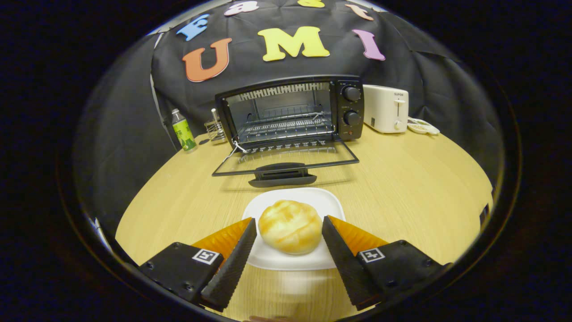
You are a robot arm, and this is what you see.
> Which of the two, the surface at <367, 239> or the surface at <256, 174>, is further from the camera?
surface at <256, 174>
> please estimate depth for the surface at <393, 243>
Answer in mm.
66
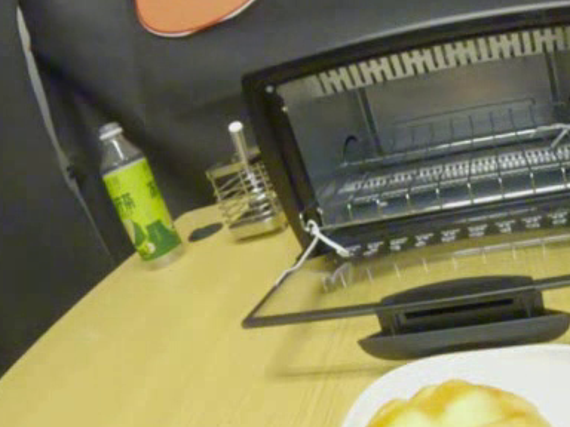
> Which of the two, the surface at <530, 380> or the surface at <349, 174>, is further from the camera?
surface at <349, 174>
> please estimate depth for the surface at <217, 104>
Answer in mm.
804
